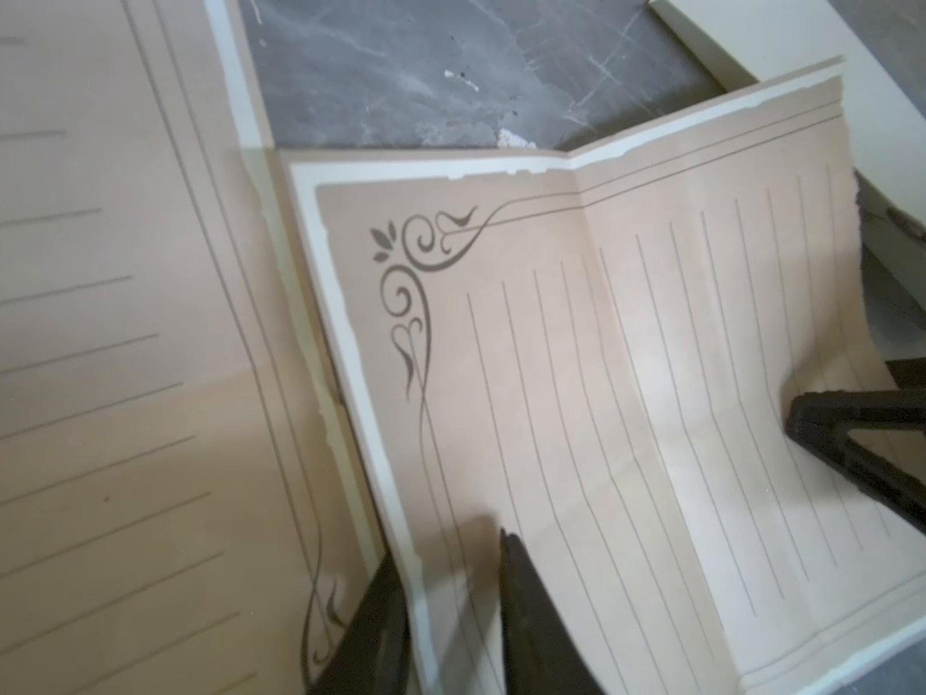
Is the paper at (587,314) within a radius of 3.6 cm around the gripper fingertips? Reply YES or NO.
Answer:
NO.
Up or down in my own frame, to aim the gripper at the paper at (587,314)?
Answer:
Up.
